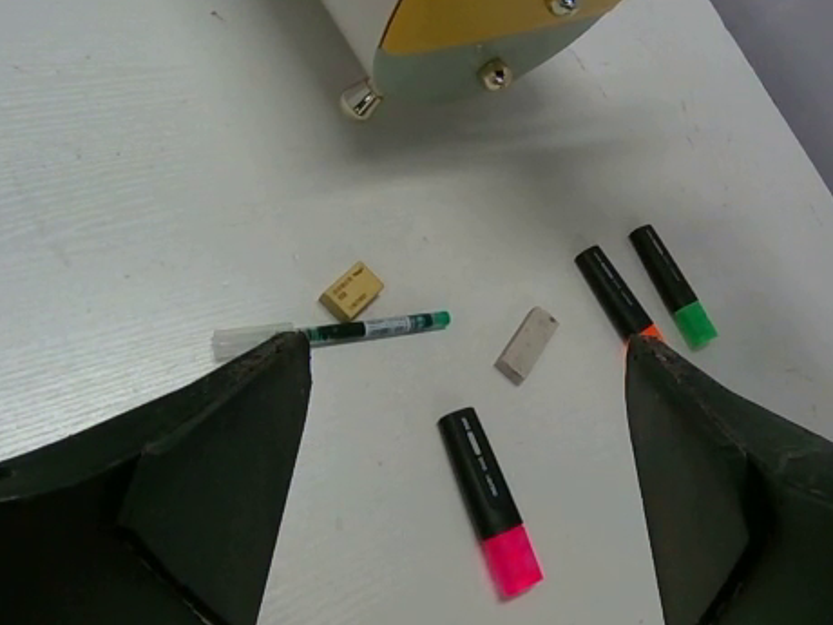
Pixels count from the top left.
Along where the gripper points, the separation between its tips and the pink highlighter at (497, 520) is 6 cm.
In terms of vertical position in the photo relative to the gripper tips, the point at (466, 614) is further down.
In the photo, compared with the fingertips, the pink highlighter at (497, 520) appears lower.
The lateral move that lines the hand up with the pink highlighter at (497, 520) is 1 cm to the right.
